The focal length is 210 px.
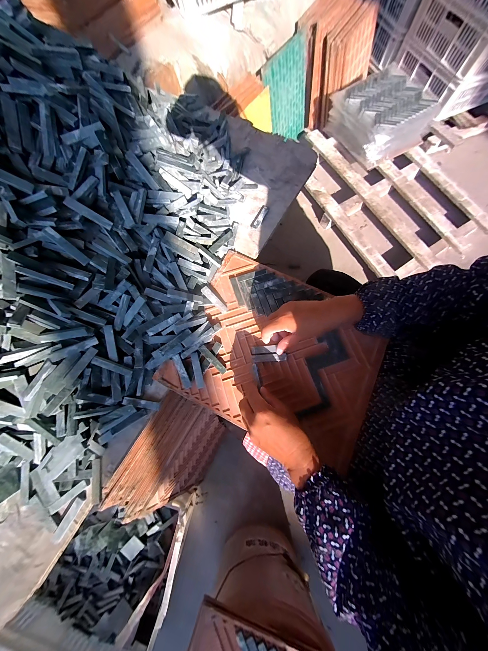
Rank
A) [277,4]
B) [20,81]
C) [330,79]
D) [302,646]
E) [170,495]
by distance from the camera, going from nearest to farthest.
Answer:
[20,81], [302,646], [170,495], [277,4], [330,79]

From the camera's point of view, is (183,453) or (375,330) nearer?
(375,330)

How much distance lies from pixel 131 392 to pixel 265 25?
1.325 m

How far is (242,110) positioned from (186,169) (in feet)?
1.937

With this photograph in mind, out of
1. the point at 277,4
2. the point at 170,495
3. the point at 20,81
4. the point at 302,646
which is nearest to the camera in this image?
the point at 20,81

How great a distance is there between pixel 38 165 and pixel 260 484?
3.184 feet

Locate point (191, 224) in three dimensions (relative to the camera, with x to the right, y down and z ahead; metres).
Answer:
(-0.101, -0.192, 0.403)

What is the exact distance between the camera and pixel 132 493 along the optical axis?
46.6 centimetres

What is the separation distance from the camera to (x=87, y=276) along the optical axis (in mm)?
326

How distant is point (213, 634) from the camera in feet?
1.148

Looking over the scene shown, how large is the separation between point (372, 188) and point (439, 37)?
25.68 inches

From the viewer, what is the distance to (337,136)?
3.210 ft

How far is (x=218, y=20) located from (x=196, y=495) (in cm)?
156.9

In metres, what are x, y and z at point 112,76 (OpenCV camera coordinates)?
(-0.211, -0.399, 0.338)

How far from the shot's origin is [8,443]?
0.316 meters

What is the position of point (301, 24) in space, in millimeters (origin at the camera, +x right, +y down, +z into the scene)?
(232, -1215, 852)

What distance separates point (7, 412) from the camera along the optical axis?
29.9cm

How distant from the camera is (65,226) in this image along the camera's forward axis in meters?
0.313

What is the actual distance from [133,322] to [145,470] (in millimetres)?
354

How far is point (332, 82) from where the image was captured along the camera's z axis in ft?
3.084

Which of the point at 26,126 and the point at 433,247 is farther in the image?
the point at 433,247

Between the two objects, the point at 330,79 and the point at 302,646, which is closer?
the point at 302,646

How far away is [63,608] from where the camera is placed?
20.13 inches
